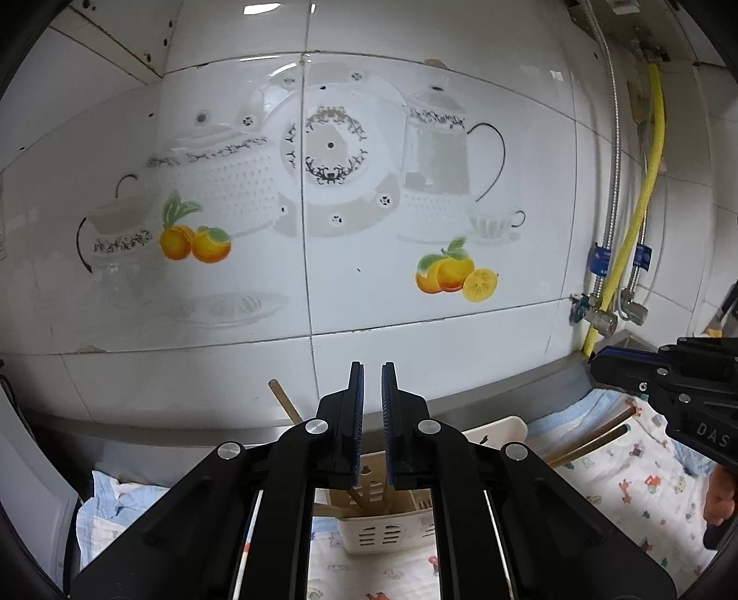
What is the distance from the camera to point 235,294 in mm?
222

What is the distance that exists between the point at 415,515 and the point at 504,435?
0.132 m

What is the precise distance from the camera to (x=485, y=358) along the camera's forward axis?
0.331m

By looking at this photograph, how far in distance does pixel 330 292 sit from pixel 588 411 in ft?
1.718

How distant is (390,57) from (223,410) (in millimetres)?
381

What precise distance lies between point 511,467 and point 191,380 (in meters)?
0.285

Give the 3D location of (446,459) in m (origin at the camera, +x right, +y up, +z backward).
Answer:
(0.020, -0.043, -0.065)

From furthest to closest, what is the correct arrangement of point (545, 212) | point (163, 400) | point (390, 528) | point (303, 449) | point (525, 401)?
point (525, 401), point (545, 212), point (163, 400), point (390, 528), point (303, 449)

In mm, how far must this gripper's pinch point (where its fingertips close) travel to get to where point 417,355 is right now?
176

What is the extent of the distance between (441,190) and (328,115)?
0.387 ft

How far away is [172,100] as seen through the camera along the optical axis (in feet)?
0.471

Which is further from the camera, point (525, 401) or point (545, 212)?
point (525, 401)

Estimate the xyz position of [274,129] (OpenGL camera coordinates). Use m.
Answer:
(-0.076, 0.131, -0.182)

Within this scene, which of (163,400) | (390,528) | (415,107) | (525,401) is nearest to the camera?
(390,528)

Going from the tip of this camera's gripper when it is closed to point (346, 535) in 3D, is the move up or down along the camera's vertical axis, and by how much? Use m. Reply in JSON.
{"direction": "down", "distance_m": 0.170}

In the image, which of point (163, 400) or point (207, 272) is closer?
point (207, 272)

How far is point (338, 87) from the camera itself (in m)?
0.181

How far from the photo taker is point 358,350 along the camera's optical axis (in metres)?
0.275

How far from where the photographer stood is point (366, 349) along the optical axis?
0.909 feet

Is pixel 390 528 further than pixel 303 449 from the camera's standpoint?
Yes

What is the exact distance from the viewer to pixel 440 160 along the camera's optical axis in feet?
0.744

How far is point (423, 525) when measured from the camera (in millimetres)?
188

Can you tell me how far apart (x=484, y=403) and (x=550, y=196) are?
0.270m

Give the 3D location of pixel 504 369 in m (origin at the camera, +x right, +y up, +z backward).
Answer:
(0.181, -0.096, -0.352)

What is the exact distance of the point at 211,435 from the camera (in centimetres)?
25.4

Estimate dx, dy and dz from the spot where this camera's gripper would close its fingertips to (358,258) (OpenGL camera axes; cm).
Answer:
(-1.1, 6.9, -11.1)

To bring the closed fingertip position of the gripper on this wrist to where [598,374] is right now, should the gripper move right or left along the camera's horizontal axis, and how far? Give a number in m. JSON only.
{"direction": "right", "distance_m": 0.135}
